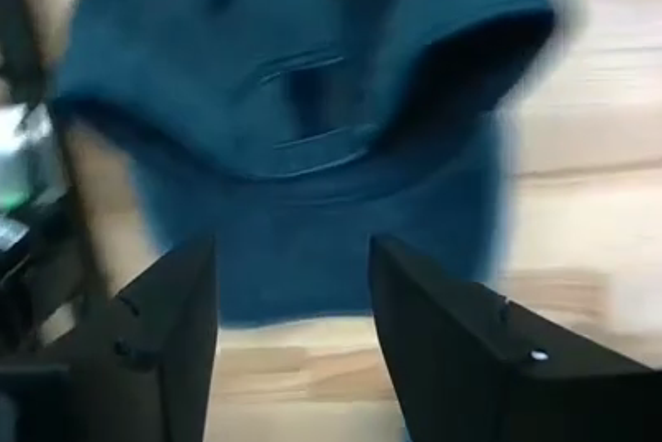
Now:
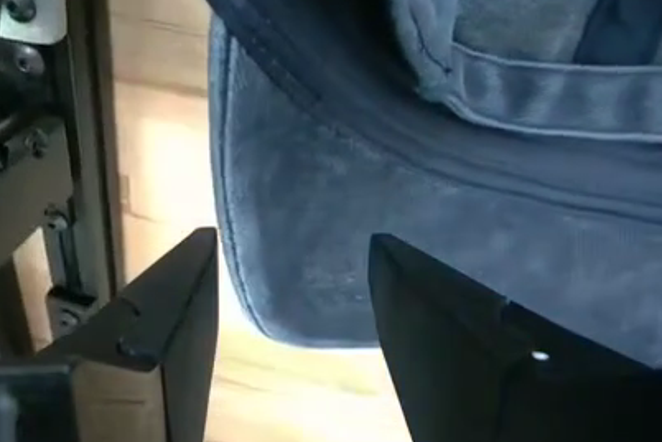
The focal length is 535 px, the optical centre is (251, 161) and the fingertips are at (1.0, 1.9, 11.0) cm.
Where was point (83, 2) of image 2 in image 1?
[69, 178]
